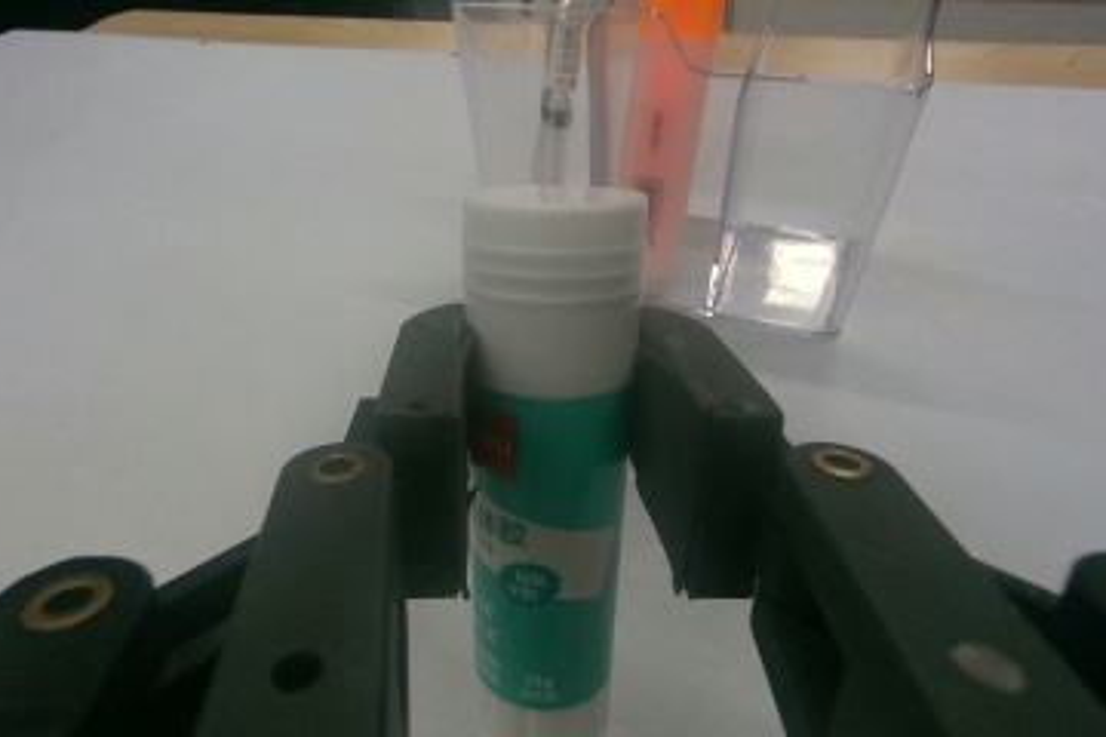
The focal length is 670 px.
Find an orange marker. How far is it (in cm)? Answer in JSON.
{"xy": [668, 87], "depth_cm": 18.0}
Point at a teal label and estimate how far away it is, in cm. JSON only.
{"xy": [545, 443], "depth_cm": 9.6}
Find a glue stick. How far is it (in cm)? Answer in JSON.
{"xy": [551, 244], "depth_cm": 8.8}
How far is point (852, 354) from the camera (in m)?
0.22
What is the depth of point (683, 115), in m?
0.18
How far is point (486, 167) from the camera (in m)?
0.23
